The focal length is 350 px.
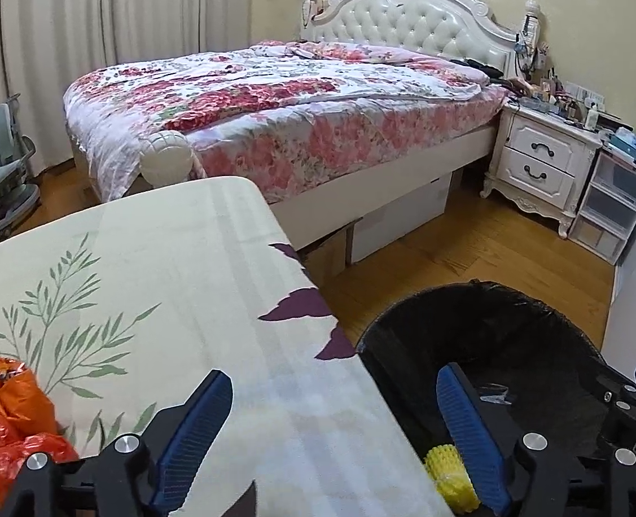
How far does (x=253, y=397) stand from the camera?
0.552 feet

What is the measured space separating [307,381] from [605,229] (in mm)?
1831

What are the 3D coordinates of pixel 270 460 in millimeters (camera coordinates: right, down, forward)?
(-23, 94, 141)

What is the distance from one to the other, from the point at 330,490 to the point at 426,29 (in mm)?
2414

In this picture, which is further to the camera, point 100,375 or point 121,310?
point 121,310

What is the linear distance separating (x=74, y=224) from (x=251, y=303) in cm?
24.0

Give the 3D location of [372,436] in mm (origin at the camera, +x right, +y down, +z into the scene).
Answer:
(27, 88, 155)

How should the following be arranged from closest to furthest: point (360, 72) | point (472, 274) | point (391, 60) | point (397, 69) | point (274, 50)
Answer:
point (360, 72), point (472, 274), point (397, 69), point (391, 60), point (274, 50)

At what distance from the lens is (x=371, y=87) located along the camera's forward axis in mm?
918

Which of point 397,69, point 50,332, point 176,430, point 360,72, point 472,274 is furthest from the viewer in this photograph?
point 397,69

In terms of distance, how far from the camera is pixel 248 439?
0.149 m

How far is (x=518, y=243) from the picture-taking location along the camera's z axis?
1.407 meters

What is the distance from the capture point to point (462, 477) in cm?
24.2

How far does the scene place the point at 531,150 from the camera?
55.44 inches

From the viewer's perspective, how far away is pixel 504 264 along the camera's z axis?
1.283m

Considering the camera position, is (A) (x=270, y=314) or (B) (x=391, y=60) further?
(B) (x=391, y=60)

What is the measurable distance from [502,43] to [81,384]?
227.0cm

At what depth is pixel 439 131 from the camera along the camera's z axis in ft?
3.727

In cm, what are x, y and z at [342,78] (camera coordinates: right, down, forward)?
(6.8, -54.1, 94.0)

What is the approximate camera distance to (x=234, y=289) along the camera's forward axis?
23.2 cm

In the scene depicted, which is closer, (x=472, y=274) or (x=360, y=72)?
(x=360, y=72)

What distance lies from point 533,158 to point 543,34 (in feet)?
2.803

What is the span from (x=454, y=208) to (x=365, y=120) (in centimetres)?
95.0
